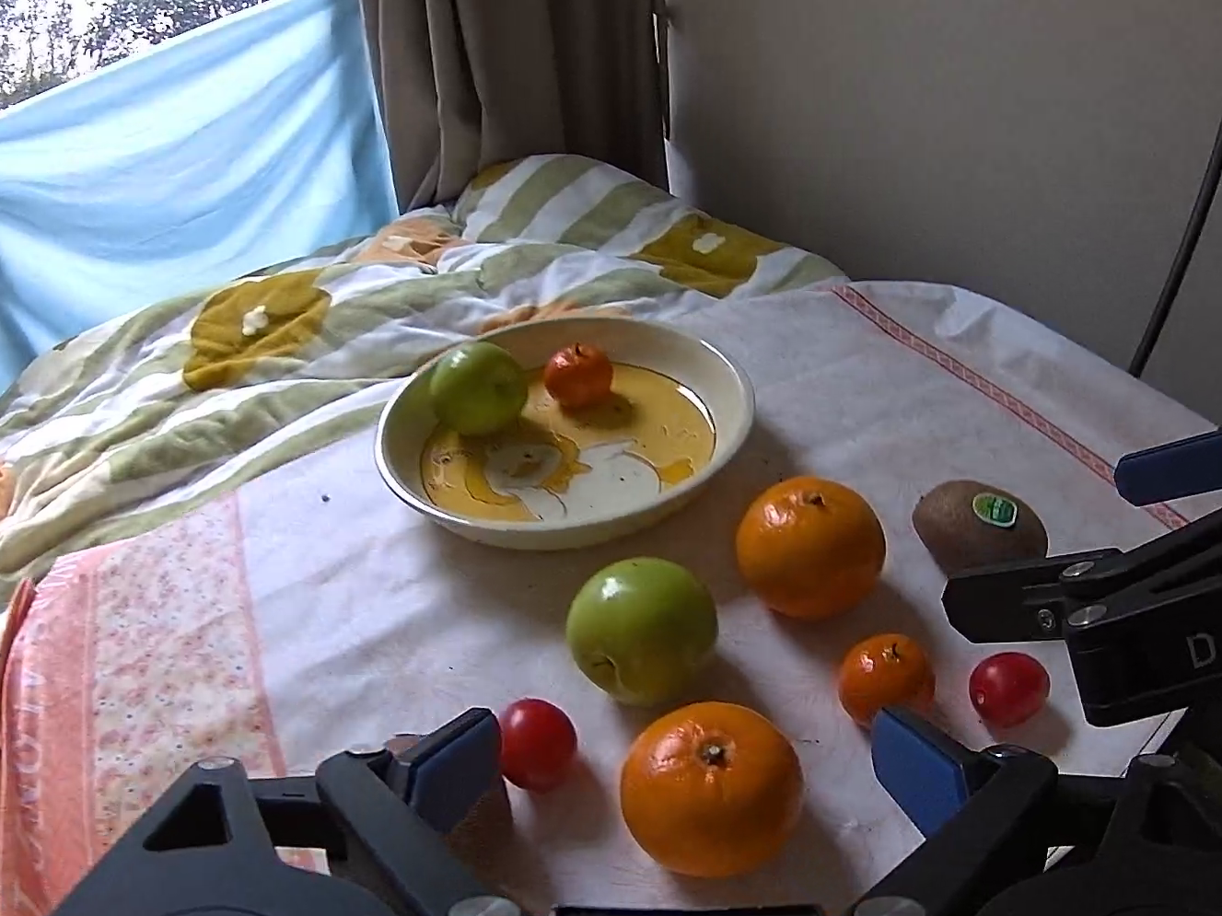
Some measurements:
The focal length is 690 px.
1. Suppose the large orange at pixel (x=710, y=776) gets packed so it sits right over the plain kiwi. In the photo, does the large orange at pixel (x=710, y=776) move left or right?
Right.
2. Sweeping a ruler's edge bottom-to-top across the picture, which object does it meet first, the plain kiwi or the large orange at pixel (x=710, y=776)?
The large orange.
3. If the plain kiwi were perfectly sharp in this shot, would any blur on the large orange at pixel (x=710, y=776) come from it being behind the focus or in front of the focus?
In front of the focus.
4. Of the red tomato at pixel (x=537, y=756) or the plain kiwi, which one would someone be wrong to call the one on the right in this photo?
The red tomato.
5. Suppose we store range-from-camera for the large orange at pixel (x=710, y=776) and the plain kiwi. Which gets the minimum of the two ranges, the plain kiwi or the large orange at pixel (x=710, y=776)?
The large orange.
